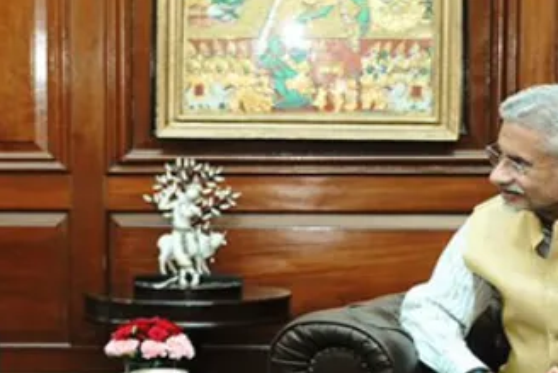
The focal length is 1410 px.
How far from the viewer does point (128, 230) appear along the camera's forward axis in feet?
15.6

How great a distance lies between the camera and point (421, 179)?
4.76m

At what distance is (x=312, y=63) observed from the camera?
4732mm

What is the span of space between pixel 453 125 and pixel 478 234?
1.84 metres

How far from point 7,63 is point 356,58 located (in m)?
1.18

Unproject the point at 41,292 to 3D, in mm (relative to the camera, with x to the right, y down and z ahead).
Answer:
(-809, 361, 4765)

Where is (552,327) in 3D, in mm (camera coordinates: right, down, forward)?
(528, 274, 2781)

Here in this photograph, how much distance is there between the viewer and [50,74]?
4738 mm

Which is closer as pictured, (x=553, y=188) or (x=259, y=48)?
(x=553, y=188)

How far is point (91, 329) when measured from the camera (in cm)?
479

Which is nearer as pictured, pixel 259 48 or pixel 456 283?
pixel 456 283

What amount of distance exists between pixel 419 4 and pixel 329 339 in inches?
85.6

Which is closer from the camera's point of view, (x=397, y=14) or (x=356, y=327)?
(x=356, y=327)

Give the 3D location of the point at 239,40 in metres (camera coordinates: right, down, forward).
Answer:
(-0.13, -0.49, 4.73)

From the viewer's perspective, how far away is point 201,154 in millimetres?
4758

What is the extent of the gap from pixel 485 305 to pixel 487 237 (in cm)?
16

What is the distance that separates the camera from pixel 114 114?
4763 mm

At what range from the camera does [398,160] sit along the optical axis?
476 centimetres

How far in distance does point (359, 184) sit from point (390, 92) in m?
0.32

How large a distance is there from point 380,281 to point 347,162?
414 mm

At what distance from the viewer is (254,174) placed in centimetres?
475
